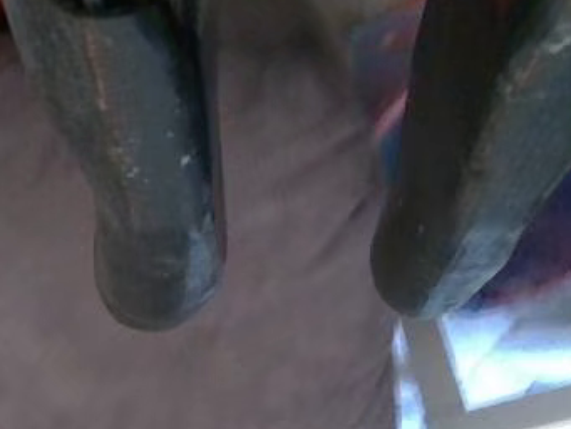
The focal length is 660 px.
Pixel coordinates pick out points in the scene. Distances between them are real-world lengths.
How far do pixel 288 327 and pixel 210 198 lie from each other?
179mm

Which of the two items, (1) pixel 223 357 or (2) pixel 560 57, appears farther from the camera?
(1) pixel 223 357

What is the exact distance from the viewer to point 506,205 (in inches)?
2.82

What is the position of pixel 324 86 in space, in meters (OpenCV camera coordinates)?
(0.013, -0.044, 0.238)

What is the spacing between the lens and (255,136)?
0.730 feet

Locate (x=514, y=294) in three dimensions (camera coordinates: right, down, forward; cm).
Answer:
(21.9, 7.7, 64.1)

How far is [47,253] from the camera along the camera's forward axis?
226 mm

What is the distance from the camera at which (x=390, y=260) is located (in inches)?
4.00

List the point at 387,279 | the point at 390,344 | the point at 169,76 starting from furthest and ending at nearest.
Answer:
the point at 390,344 > the point at 387,279 > the point at 169,76

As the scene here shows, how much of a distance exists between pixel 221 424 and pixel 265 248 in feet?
0.279

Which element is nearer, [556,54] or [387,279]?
[556,54]

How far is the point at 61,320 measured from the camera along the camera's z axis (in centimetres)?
23.7

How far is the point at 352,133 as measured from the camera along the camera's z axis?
0.240 m

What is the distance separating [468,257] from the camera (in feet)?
0.276

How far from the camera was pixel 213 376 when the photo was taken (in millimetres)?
250

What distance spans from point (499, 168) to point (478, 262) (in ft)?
0.073

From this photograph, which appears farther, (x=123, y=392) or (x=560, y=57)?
(x=123, y=392)

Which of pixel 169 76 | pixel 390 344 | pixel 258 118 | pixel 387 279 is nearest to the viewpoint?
pixel 169 76

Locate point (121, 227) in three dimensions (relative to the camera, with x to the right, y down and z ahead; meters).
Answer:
(-0.018, 0.001, 0.072)

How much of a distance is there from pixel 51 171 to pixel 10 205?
0.063 feet

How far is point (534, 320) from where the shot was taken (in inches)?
40.33

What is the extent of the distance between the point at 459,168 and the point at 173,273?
3.6 cm

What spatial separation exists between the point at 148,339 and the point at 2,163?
0.080 m
